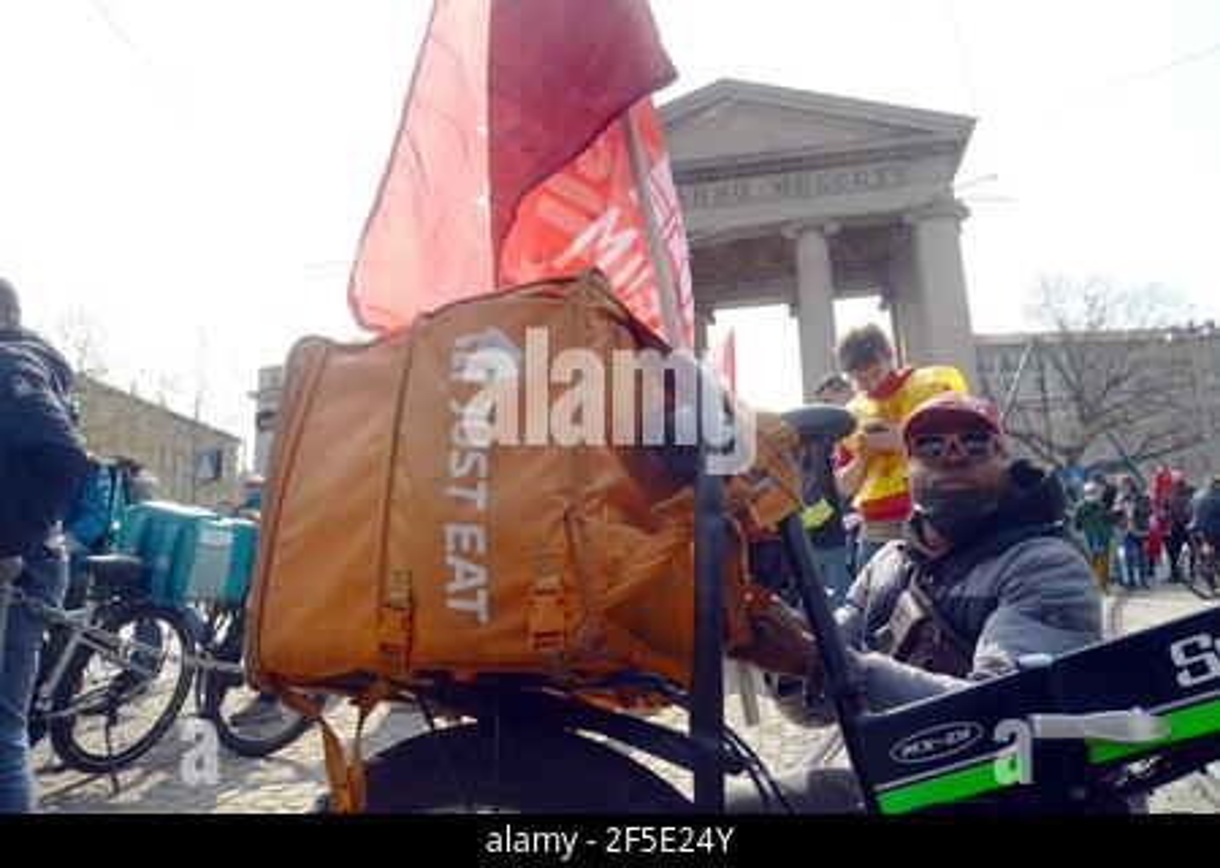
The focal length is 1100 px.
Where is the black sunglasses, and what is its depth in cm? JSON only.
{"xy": [955, 440], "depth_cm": 178.3}
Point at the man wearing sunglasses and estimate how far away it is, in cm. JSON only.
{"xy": [944, 584], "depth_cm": 174.5}
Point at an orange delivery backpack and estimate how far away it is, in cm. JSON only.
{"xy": [481, 511], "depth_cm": 122.8}
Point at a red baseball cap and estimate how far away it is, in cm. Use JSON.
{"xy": [952, 416], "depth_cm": 179.2}
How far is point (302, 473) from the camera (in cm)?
133.6
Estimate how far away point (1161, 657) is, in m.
1.219
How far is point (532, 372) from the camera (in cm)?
124.0
